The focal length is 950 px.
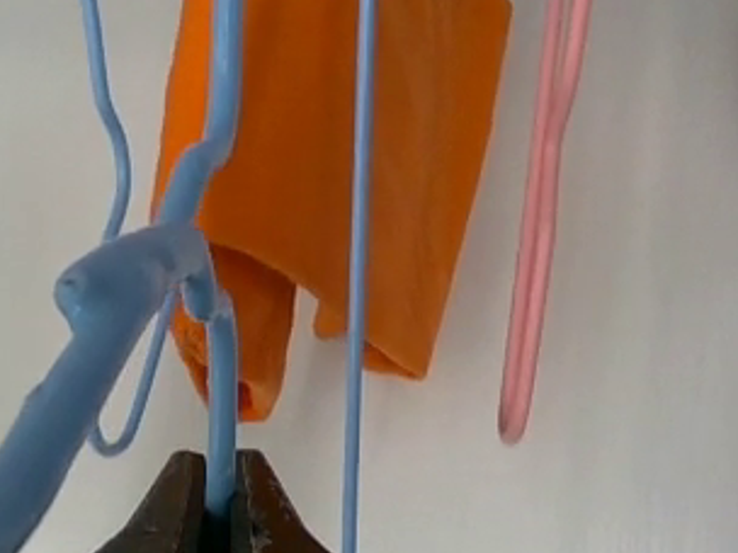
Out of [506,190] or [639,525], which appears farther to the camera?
[506,190]

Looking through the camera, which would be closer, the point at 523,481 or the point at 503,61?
the point at 523,481

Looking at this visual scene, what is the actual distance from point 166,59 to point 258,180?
367 millimetres

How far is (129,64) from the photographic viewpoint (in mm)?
622

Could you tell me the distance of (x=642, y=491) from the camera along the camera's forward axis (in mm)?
511

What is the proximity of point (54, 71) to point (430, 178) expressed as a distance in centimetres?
30.9

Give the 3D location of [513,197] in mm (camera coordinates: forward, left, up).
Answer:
(566, -81, 44)

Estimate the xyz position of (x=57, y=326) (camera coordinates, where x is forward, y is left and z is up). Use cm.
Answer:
(57.3, 19.4, -3.1)

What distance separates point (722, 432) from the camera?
51.6 cm

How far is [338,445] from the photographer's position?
20.99 inches

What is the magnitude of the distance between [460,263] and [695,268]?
125 mm

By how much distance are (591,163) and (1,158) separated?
0.372 m

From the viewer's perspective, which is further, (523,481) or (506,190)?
(506,190)

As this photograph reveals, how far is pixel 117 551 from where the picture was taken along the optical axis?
9.5 centimetres

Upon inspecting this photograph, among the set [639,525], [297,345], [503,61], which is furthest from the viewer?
[503,61]

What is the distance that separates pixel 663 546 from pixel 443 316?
0.546ft

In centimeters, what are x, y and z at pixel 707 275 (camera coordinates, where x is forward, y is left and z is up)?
(54.2, -18.1, 0.0)

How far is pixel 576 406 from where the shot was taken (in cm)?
52.7

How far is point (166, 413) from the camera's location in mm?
548

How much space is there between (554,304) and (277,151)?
28.7 centimetres

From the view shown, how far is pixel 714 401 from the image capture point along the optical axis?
52.1 centimetres

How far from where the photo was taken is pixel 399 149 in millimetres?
391

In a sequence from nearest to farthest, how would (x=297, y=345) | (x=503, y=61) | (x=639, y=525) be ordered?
1. (x=639, y=525)
2. (x=297, y=345)
3. (x=503, y=61)
